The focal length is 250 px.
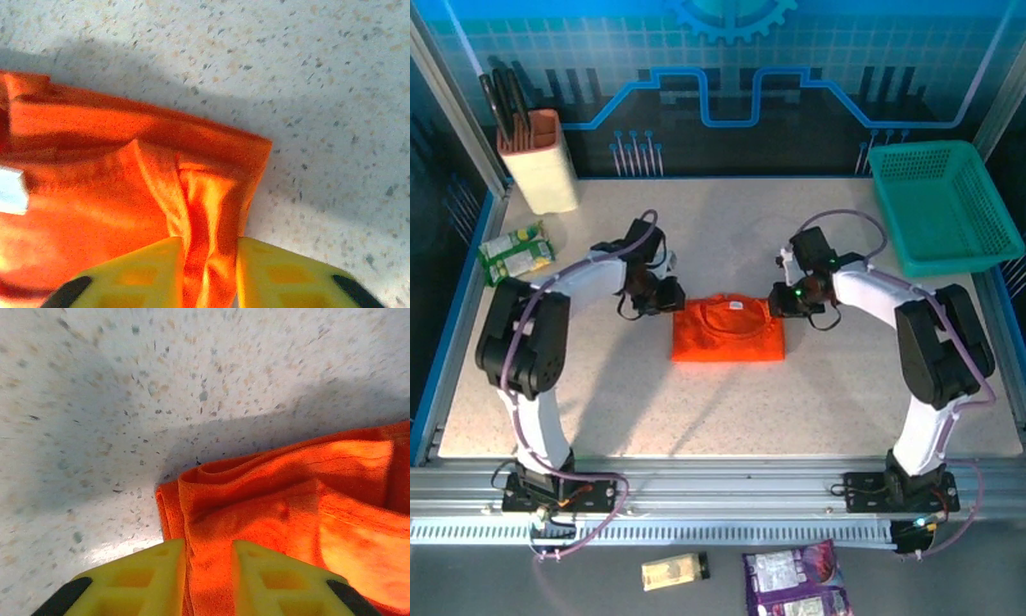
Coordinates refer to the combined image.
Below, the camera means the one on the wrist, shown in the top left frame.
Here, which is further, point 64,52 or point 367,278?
point 64,52

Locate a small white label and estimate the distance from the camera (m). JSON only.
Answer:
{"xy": [13, 189], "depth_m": 0.097}

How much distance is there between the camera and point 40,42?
16.1cm

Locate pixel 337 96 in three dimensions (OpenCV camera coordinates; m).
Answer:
(0.055, -0.025, 0.105)

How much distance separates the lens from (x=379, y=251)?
0.106m

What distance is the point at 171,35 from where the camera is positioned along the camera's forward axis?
5.04 inches

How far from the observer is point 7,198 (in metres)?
0.098

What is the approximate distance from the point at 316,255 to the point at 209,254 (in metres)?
0.055

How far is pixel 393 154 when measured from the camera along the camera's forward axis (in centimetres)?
10.0

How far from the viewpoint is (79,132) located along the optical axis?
0.112 m

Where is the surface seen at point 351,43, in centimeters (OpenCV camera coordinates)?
(5.9, -4.5, 10.0)

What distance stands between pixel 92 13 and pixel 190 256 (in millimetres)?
144

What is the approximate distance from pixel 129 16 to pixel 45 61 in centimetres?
7.0

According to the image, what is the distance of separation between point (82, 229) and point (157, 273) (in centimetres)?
6.4

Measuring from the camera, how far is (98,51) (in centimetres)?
14.6

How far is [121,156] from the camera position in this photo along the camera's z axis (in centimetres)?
10.9

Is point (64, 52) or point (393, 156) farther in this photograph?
point (64, 52)
